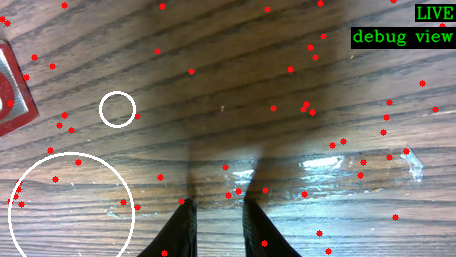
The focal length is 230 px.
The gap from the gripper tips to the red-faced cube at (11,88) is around 9.2 cm.
